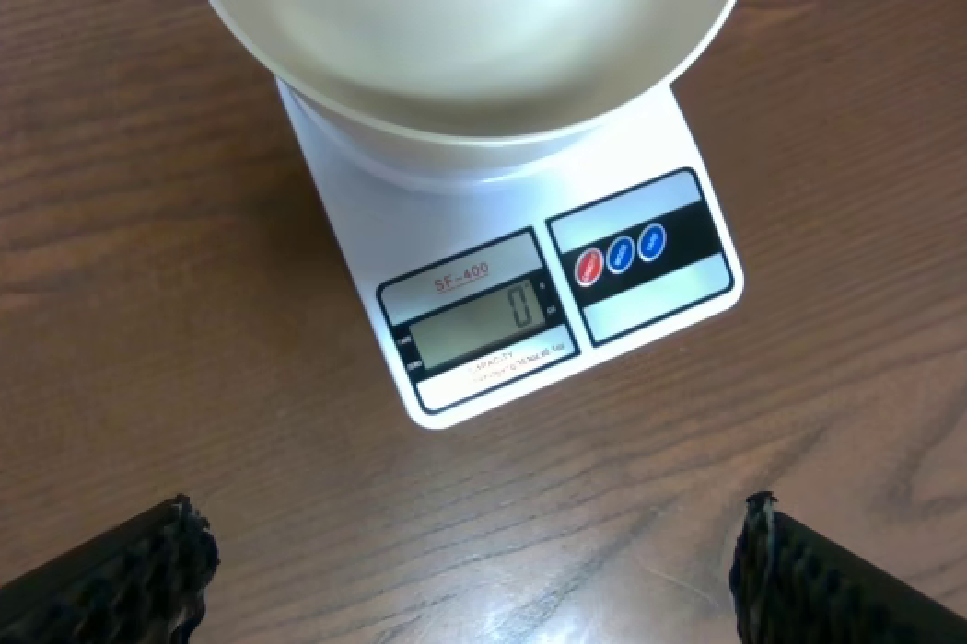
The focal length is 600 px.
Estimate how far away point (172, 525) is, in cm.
9.1
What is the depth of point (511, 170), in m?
0.228
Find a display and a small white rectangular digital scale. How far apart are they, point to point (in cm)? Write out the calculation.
Display: at (500, 315), depth ≈ 23.8 cm
Small white rectangular digital scale: at (533, 273), depth ≈ 24.0 cm
Difference in the image plane ≈ 2.2 cm
Depth difference = 24.0 - 23.8 = 0.2 cm
Total distance = √(difference in the image plane² + depth difference²) = √(2.2² + 0.2²) = 2.2 cm
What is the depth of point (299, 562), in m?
0.240
